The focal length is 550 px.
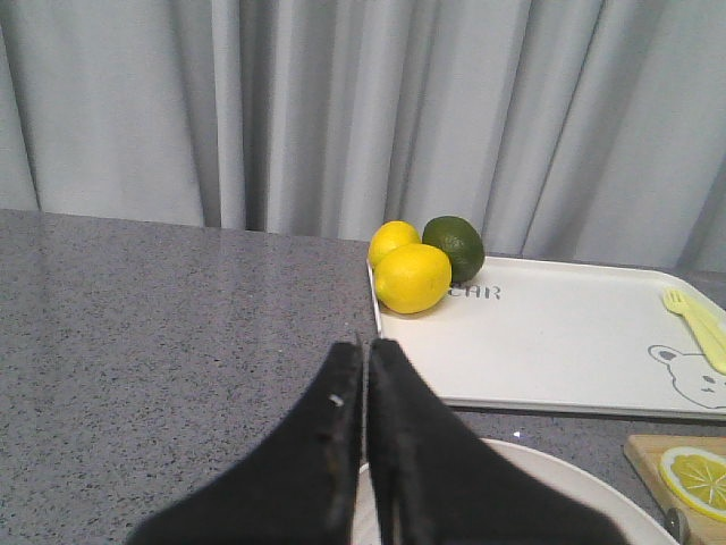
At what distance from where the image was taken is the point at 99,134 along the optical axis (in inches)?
25.19

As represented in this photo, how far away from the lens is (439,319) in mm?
533

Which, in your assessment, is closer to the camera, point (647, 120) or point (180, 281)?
point (180, 281)

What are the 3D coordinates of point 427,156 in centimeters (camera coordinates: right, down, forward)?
(7.9, -11.3, 69.2)

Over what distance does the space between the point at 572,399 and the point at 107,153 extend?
555mm

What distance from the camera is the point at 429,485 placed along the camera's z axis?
6.6 centimetres

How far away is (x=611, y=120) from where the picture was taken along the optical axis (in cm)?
69.2

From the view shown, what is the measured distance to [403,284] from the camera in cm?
50.6

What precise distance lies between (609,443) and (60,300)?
18.35 inches

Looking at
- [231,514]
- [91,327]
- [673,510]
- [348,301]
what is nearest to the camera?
[231,514]

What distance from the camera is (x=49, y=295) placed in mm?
504

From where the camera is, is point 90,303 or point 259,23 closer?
point 90,303

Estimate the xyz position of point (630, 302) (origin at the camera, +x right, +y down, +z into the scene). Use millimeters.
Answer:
(293, 61, 617)

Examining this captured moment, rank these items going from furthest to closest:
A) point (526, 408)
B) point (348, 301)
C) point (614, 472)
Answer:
point (348, 301), point (526, 408), point (614, 472)

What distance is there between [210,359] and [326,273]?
7.51 inches

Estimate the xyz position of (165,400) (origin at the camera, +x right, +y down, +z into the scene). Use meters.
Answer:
(-0.140, 0.107, 0.393)

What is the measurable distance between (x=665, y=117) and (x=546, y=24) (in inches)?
8.14

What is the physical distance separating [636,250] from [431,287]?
0.397 metres

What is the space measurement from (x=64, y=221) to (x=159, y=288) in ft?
0.680

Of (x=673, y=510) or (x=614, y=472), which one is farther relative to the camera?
(x=614, y=472)

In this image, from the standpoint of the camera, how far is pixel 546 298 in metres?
0.603

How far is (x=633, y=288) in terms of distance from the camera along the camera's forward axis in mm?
649

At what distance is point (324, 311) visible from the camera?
52.8 cm
